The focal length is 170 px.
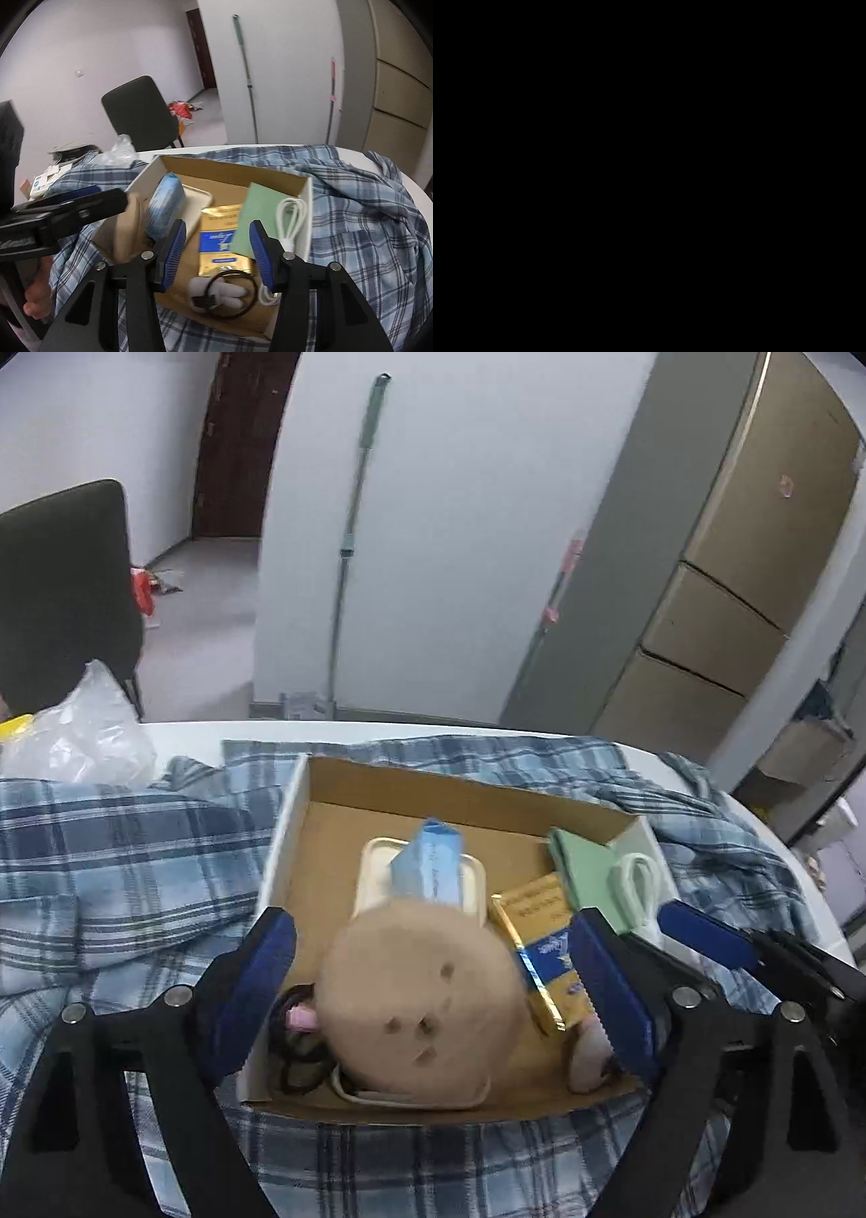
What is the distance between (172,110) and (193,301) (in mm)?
2356

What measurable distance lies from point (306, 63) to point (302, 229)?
113.9 cm

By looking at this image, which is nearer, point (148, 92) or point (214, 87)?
point (148, 92)

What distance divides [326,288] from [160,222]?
6.70 inches

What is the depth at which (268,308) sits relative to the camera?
12.0 cm

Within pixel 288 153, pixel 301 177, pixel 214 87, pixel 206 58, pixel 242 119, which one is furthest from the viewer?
pixel 214 87

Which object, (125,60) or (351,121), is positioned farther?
(125,60)

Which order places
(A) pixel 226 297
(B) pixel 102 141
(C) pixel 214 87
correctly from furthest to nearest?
(C) pixel 214 87 > (B) pixel 102 141 > (A) pixel 226 297

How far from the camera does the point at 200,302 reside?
4.50 inches

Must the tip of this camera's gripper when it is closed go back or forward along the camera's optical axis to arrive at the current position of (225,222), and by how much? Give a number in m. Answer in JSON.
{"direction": "forward", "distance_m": 0.055}

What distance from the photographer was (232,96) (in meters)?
1.123

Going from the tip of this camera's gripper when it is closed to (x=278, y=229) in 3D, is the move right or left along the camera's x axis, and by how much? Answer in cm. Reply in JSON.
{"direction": "right", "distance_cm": 6.3}

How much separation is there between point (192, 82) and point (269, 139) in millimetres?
2704

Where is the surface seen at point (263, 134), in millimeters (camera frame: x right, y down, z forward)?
(378, -374, 1260)

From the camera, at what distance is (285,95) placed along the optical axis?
3.227 ft

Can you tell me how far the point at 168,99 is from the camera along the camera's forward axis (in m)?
2.478

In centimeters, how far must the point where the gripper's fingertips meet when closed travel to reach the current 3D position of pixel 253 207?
6.8

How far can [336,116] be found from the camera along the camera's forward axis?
36.82 inches

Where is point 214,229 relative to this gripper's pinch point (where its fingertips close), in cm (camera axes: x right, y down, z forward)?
(-0.3, 1.8, 5.2)

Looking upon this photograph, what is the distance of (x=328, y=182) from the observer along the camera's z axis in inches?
7.59

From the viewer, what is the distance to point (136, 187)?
236 mm

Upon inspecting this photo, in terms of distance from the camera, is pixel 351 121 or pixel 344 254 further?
pixel 351 121

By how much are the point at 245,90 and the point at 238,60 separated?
0.228 metres

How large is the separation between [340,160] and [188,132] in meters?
2.059

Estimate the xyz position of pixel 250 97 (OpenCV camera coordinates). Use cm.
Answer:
(25.1, -59.9, 106.5)

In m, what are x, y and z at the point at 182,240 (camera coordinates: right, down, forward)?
(-0.023, 0.040, 0.106)

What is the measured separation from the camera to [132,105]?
31.17 inches
